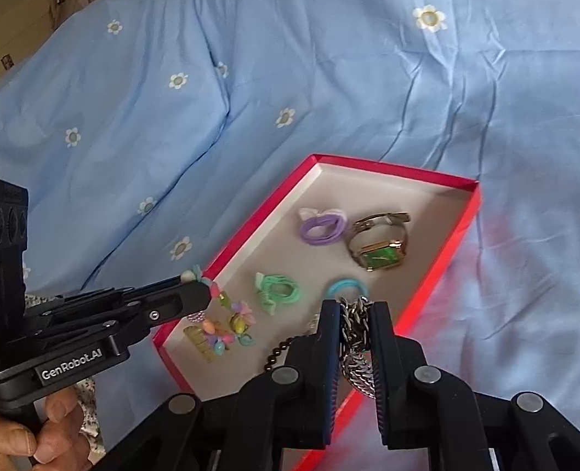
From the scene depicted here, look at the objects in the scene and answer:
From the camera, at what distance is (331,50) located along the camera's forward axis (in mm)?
518

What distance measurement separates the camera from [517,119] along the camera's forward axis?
0.301 m

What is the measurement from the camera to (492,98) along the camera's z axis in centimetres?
34.9

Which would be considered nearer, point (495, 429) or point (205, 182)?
point (495, 429)

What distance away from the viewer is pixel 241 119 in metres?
0.737

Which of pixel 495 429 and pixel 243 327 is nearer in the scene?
pixel 495 429

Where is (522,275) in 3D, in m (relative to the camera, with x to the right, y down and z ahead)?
(0.170, 0.032, 0.206)

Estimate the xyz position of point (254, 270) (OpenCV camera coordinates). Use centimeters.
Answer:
(-3.8, 3.7, 35.4)

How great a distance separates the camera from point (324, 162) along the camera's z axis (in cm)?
39.6

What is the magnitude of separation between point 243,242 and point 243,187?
0.571 ft

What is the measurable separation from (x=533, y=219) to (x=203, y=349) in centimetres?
31.3

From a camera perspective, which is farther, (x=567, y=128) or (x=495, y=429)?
(x=567, y=128)

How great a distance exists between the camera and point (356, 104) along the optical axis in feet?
1.661

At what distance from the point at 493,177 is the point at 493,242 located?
0.087 metres

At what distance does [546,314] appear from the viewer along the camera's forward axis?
6.86 inches

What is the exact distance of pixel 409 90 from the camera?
17.28 inches

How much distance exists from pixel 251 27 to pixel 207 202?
399 millimetres

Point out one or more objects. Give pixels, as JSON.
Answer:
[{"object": "silver chain bracelet", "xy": [357, 343]}]
